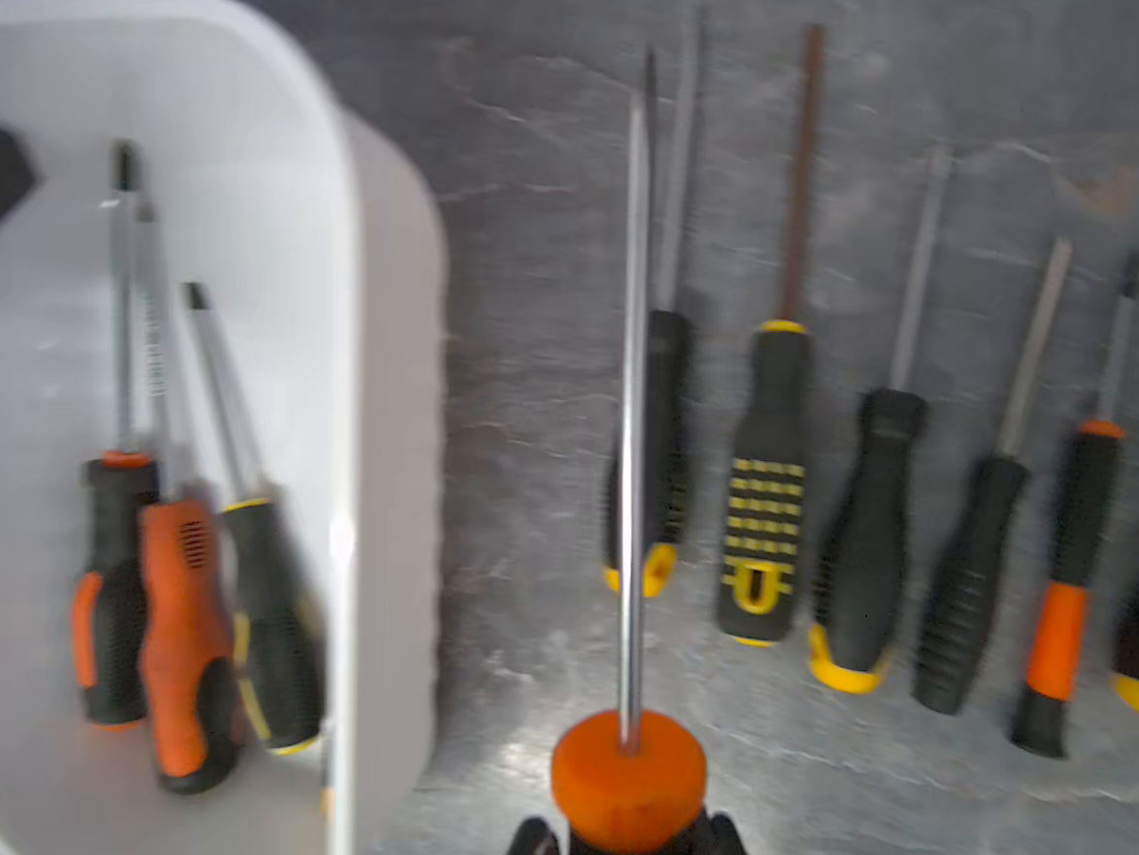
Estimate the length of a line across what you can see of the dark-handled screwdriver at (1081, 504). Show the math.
Real size ~ 14.1 cm
Edges: (1037, 753), (1126, 262)
Apparent size = sqrt((1126 - 1037)**2 + (753 - 262)**2) = 499 px
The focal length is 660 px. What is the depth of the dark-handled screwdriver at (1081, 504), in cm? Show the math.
Depth = focal length * real size / apparent size = 660 * 14.1 / 499 = 18.6 cm
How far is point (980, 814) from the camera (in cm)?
21.1
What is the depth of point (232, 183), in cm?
24.5
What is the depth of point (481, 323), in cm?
24.4
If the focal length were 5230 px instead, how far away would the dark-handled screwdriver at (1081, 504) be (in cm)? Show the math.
Depth = focal length * real size / apparent size = 5230 * 14.1 / 499 = 147.8 cm
